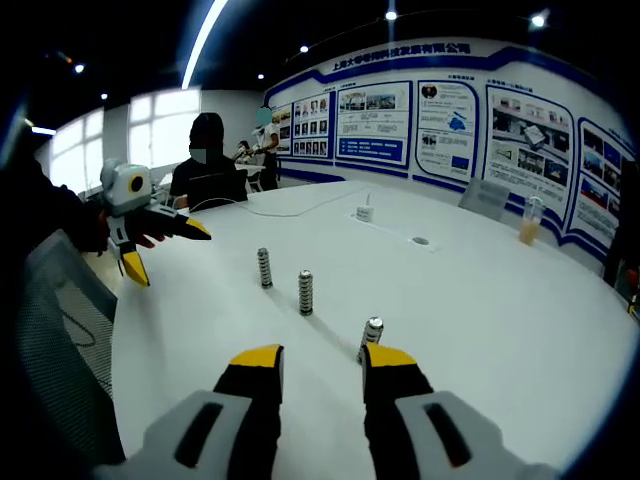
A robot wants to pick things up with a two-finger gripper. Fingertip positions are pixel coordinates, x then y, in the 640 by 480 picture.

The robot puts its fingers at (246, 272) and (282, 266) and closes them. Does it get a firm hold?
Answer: Yes

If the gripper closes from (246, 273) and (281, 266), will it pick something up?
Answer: Yes

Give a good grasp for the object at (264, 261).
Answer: [[249, 268], [280, 270]]

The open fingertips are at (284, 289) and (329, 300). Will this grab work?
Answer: Yes

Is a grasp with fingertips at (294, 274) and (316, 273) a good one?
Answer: No

